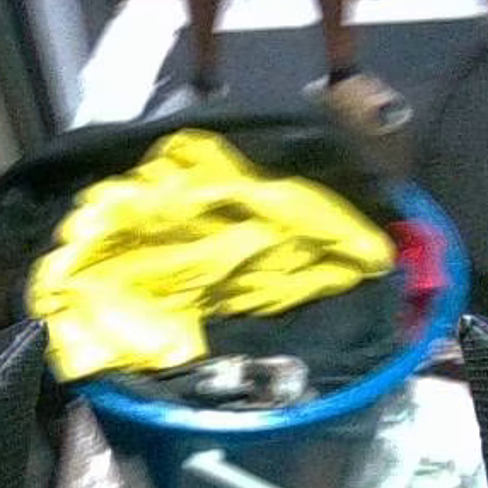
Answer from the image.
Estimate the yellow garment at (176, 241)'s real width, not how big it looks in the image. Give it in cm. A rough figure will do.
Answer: roughly 12 cm
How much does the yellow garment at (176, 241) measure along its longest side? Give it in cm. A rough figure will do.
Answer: It measures roughly 21 cm.
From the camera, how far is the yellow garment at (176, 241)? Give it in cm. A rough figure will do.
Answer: It's 46 cm away.
